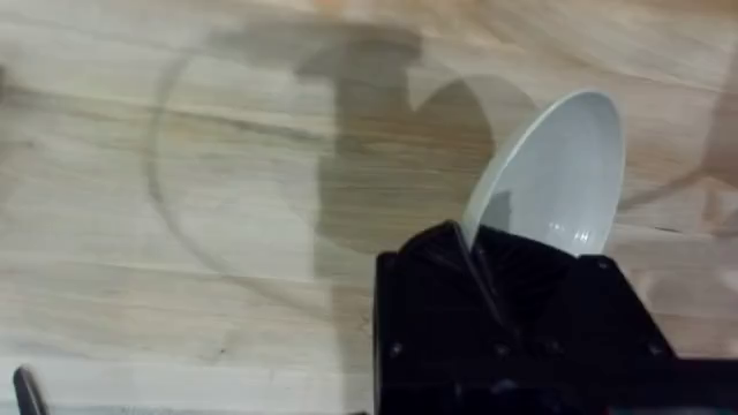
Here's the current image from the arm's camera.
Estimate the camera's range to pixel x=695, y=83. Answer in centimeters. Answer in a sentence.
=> The distance from the camera to pixel x=695, y=83 is 39.5 cm.
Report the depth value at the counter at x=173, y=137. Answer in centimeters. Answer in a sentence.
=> From the look of it, the counter at x=173, y=137 is 35.1 cm from the camera.
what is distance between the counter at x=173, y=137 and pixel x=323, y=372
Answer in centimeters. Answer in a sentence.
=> The segment joining the counter at x=173, y=137 and pixel x=323, y=372 has a length of 26.1 cm.
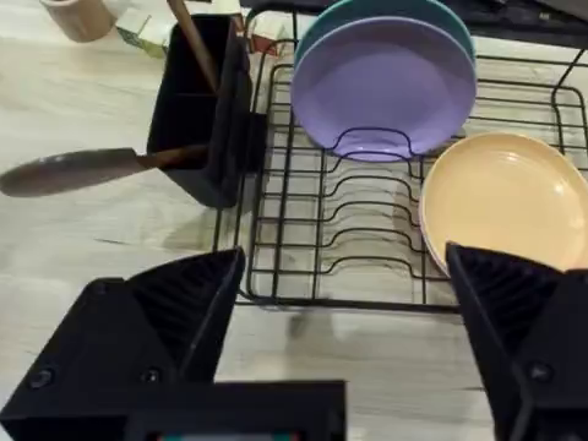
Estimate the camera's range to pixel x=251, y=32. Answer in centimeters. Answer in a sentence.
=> The distance from the camera to pixel x=251, y=32 is 52.3 cm.
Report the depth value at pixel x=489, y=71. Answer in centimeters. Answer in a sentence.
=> From the look of it, pixel x=489, y=71 is 52.9 cm from the camera.
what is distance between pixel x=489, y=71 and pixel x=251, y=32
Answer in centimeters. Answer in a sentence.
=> The segment joining pixel x=489, y=71 and pixel x=251, y=32 has a length of 29.0 cm.
